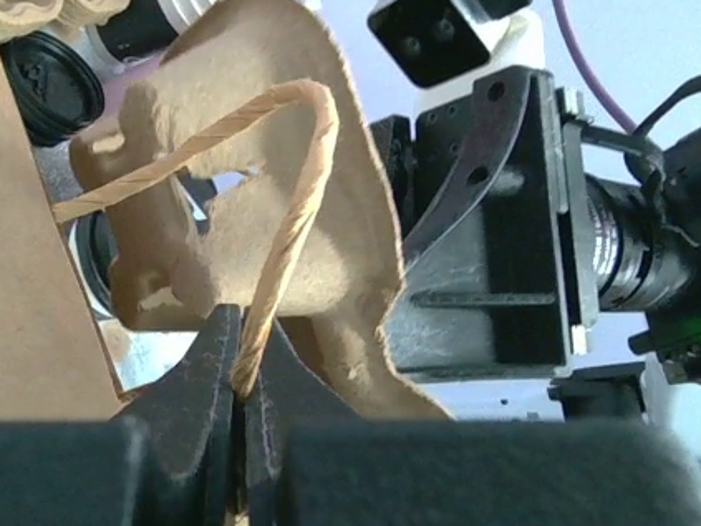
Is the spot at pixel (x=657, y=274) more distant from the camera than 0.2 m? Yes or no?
yes
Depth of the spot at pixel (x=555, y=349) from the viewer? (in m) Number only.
0.232
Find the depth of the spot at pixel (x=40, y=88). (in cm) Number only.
53.7
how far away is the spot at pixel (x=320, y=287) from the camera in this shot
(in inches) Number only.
7.2
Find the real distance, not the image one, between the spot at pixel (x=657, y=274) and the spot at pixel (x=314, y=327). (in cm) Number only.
17.4
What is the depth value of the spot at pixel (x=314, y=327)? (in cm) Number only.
19.2
